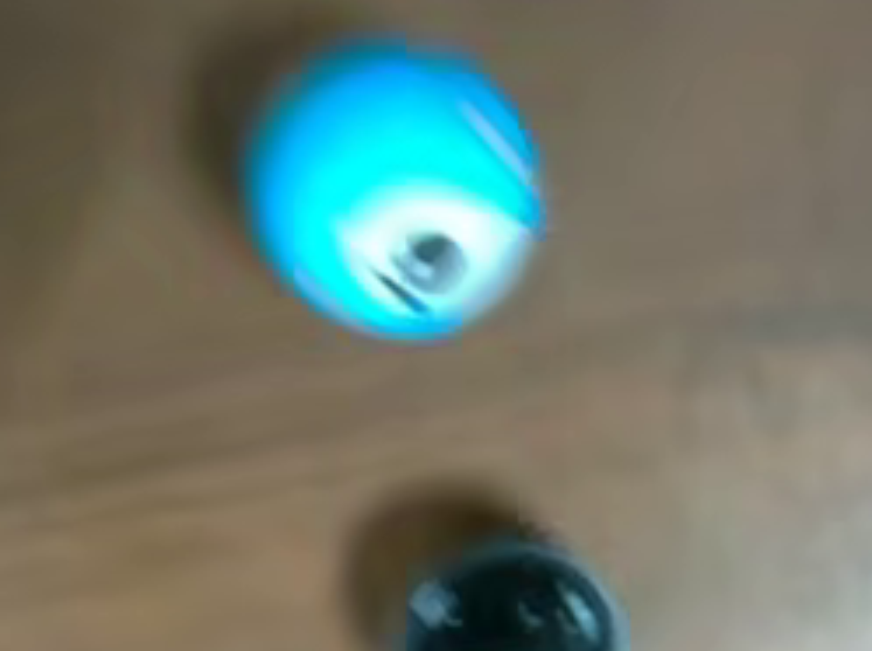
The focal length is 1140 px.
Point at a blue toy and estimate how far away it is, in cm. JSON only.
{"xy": [390, 152], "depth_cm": 22.2}
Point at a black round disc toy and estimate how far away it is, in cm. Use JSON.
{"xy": [516, 635], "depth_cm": 25.6}
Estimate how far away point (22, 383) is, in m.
0.299
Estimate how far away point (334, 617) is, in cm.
28.9
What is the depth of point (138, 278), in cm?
29.2
